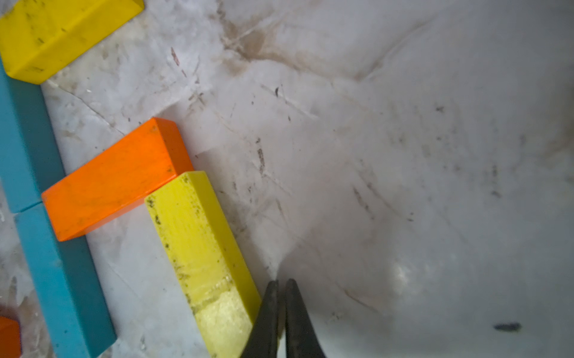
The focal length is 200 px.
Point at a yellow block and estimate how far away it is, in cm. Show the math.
Position in the image: (202, 249)
Edges: (178, 279), (240, 252)
Size in the image = sqrt((240 - 178)^2 + (279 - 252)^2) = 68 px
Actual size: about 3.1 cm
Distance = focal length * actual size / size in the image = 200 * 3.1 / 68 = 9.1 cm
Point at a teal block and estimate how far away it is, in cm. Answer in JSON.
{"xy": [60, 264], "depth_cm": 11.3}
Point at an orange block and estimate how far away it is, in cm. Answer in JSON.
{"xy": [108, 187], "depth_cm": 10.1}
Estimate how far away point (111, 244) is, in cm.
12.2
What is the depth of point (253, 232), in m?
0.099
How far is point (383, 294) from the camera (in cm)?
8.7
